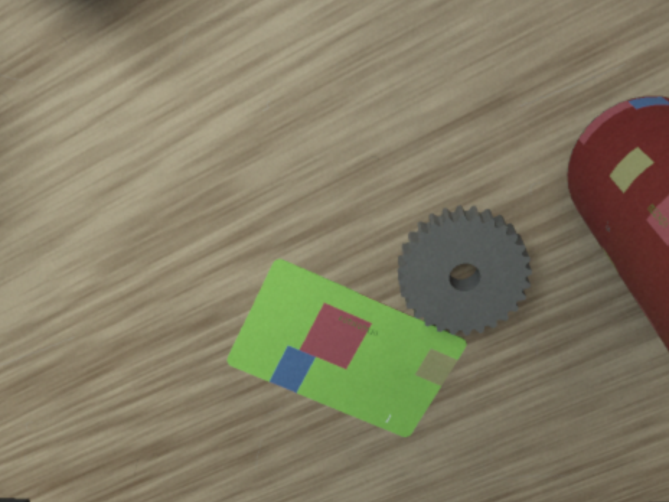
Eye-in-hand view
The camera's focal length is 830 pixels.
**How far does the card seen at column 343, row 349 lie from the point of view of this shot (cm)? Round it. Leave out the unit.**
34

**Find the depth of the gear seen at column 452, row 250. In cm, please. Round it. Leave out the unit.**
31

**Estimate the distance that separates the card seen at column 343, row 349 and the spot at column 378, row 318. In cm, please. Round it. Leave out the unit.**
2

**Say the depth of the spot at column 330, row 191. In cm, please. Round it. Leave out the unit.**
31

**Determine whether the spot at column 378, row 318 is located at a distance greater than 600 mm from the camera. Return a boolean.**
false

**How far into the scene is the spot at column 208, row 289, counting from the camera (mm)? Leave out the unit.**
331

